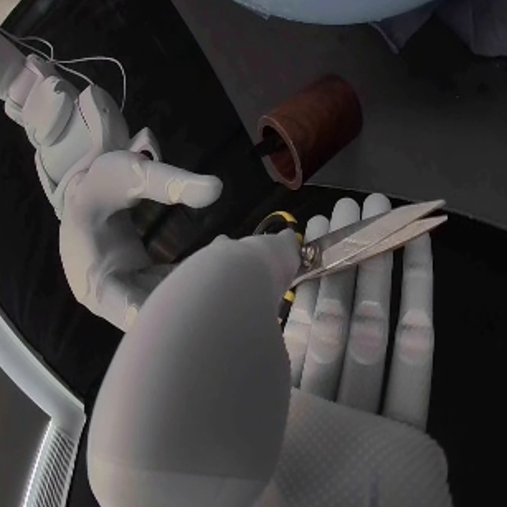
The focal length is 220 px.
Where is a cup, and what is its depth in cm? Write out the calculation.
Pixel: (306, 129)
Edges: (285, 101), (332, 156)
Size in pixels = sqrt((332 - 285)^2 + (156 - 101)^2) = 72 px
Real size ≈ 7.0 cm
Depth = focal length * real size / size in pixels = 220 * 7.0 / 72 = 21.4 cm
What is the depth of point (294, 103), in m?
0.207
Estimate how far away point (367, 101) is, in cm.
19.3
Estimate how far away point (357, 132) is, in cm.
22.8
